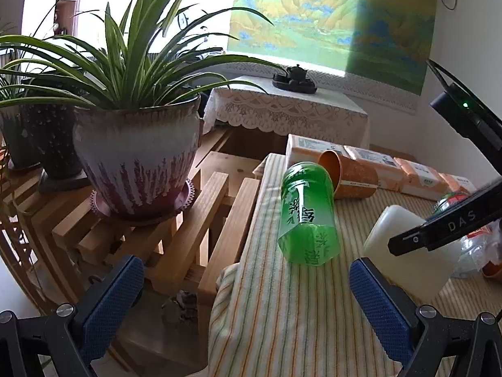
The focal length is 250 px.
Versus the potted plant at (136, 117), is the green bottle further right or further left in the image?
right
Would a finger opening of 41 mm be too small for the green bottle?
yep
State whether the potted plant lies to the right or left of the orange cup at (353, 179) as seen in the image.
left
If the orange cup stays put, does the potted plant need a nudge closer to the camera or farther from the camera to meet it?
farther
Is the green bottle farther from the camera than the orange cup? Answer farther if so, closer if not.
closer
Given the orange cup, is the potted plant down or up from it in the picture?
up
